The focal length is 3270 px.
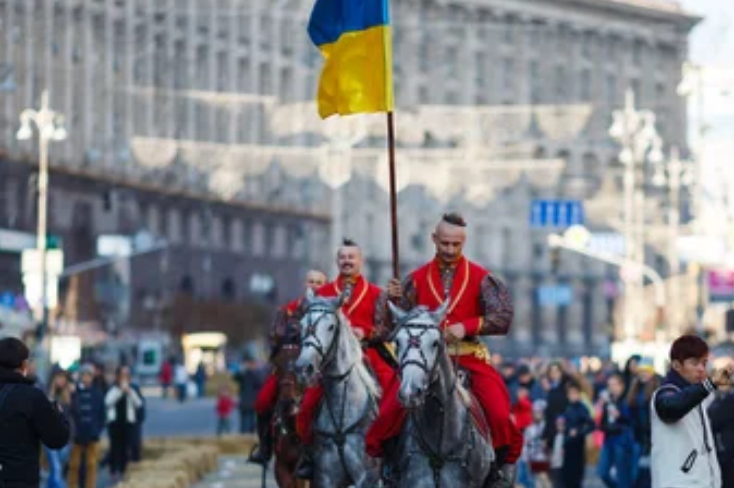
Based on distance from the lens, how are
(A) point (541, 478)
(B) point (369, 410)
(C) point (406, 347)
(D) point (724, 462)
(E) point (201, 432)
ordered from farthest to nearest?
(E) point (201, 432), (A) point (541, 478), (D) point (724, 462), (B) point (369, 410), (C) point (406, 347)

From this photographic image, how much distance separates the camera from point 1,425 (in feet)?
55.5

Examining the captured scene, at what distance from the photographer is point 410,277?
18.5 meters

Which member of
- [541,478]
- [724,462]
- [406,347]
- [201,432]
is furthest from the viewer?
[201,432]

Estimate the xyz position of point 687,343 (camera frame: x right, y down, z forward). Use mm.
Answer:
(1689, 522, 17208)

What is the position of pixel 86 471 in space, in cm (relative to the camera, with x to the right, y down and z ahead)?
(-363, 294, 4233)

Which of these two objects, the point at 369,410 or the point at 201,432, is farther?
the point at 201,432

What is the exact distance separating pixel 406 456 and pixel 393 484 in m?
0.38

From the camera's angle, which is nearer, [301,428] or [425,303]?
[425,303]

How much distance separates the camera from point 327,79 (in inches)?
919

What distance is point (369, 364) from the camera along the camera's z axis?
873 inches

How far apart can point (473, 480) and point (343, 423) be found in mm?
3451

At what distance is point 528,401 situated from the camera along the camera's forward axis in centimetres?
3866

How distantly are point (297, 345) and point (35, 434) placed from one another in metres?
6.00

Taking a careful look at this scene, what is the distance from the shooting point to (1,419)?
16.9 m

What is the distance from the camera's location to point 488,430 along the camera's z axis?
18488 millimetres

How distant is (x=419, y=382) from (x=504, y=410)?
142cm

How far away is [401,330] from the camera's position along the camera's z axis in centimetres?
1735

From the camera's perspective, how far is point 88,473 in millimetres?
42080

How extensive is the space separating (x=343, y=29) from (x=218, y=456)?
116 ft

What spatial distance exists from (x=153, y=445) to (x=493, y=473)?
38.4 m

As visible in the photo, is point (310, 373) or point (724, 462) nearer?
point (310, 373)

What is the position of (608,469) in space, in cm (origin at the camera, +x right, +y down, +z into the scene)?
(288, 269, 3887)
